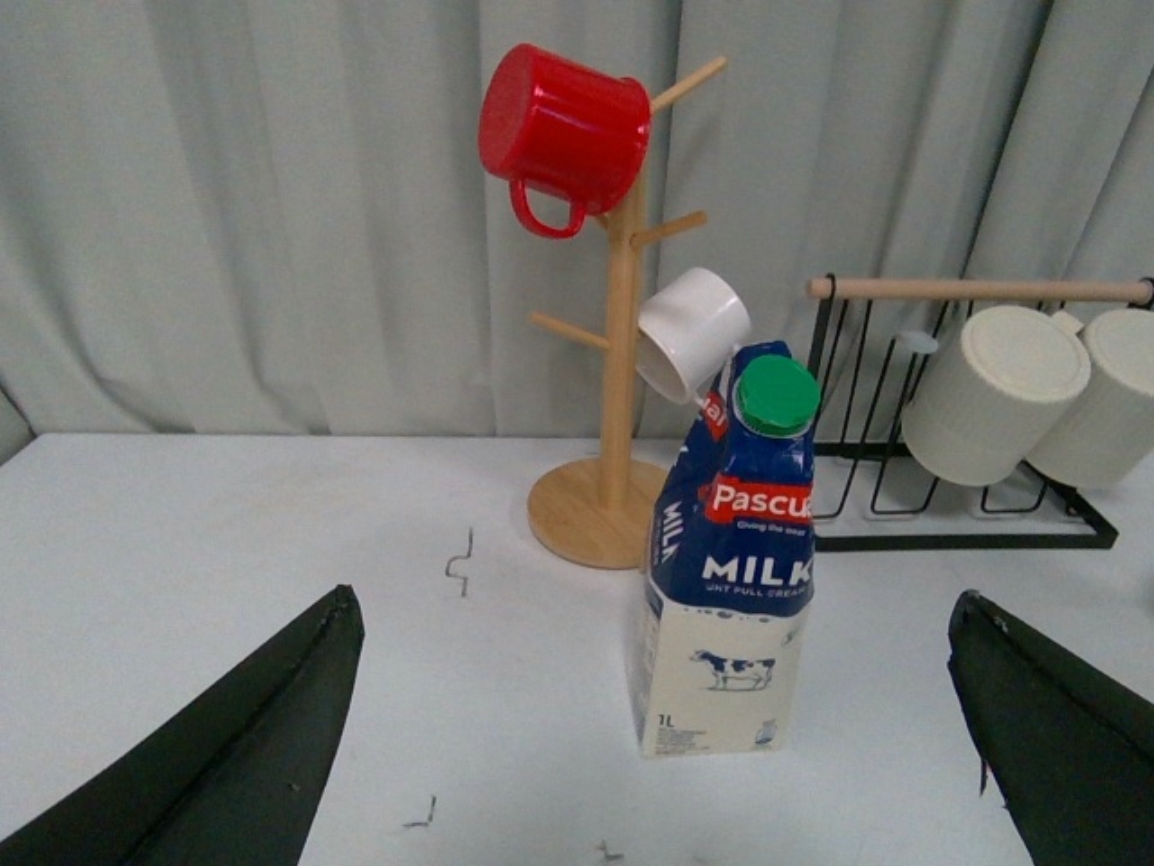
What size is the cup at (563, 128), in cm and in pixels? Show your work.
True size ≈ 8.4 cm
Edges: (529, 229), (585, 67)
Apparent size = sqrt((585 - 529)^2 + (229 - 67)^2) = 171 px
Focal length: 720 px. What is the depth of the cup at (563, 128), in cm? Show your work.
Depth = focal length * true size / apparent size = 720 * 8.4 / 171 = 35.4 cm
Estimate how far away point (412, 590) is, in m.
0.472
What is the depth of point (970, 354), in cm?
42.5
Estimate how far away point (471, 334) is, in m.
0.565
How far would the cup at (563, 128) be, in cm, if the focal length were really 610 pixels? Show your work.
Depth = focal length * true size / apparent size = 610 * 8.4 / 171 = 30.0 cm
